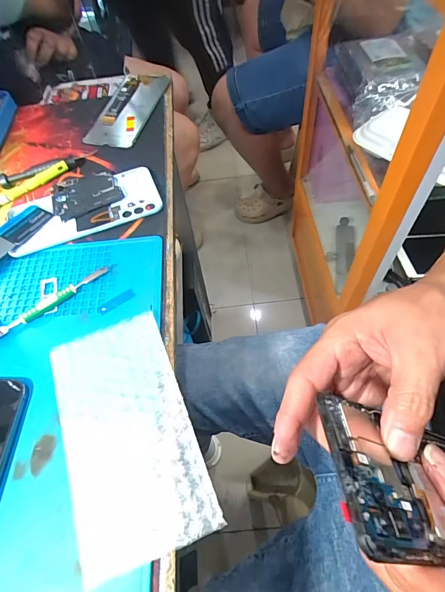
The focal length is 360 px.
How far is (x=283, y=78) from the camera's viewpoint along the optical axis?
822 mm

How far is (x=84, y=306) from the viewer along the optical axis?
1.081 feet

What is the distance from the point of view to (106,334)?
309 mm

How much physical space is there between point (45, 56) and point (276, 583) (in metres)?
0.86

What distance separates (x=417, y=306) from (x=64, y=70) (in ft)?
2.36

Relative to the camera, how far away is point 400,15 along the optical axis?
0.74 m

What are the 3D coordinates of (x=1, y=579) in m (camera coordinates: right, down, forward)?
(-0.141, 0.182, 0.227)

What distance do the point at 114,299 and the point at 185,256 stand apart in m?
0.50

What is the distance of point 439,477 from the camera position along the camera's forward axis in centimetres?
19.0

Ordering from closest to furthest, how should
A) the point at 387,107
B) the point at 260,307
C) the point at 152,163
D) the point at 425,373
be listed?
the point at 425,373, the point at 152,163, the point at 387,107, the point at 260,307

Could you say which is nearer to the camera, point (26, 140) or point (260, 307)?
point (26, 140)

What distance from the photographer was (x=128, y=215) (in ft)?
1.26

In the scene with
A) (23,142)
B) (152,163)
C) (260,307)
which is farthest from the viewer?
(260,307)

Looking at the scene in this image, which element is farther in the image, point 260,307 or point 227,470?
point 260,307

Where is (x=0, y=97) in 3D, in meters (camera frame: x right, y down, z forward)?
(-0.302, -0.270, 0.483)

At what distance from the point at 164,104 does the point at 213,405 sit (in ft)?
1.33

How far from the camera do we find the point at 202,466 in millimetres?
246

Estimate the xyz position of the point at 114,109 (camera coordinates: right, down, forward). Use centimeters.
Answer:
(-14.5, -25.0, 47.6)

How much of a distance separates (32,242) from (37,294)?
6.4 centimetres

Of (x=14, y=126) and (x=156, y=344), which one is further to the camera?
(x=14, y=126)

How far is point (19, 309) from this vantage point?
0.33 m

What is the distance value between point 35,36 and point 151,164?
426mm

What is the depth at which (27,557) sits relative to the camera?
0.763 feet
